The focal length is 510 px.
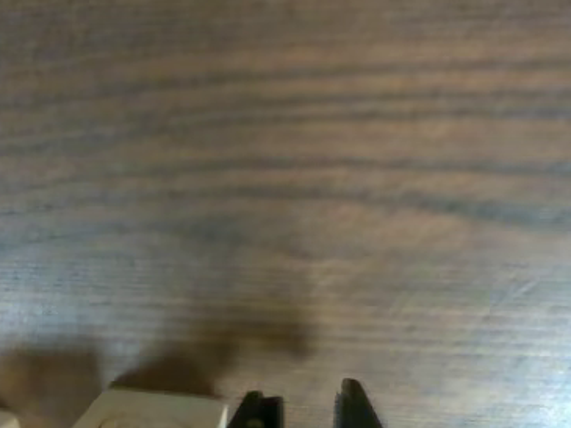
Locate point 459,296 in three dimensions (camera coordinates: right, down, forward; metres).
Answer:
(0.035, 0.017, 0.102)

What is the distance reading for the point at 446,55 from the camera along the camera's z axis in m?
0.094

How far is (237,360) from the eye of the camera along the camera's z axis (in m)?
0.110

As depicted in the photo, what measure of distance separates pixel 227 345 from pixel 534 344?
0.064m

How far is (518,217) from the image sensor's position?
9.8cm

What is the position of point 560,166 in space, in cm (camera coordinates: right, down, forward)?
(5.2, -0.9, 9.5)

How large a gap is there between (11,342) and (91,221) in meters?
0.037

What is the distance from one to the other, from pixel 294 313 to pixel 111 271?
4.1cm

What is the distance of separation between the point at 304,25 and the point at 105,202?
5.4 cm

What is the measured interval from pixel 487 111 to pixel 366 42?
26 mm

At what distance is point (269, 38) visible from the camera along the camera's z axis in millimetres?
97

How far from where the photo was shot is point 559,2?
0.090 meters

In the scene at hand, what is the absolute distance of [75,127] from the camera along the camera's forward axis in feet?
0.343

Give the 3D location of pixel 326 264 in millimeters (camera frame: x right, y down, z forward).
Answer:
(8, 11, 104)

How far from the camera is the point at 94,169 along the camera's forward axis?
10.6cm

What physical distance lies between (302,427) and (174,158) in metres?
0.065

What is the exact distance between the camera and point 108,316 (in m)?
0.112

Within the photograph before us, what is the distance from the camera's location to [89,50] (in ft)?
0.333
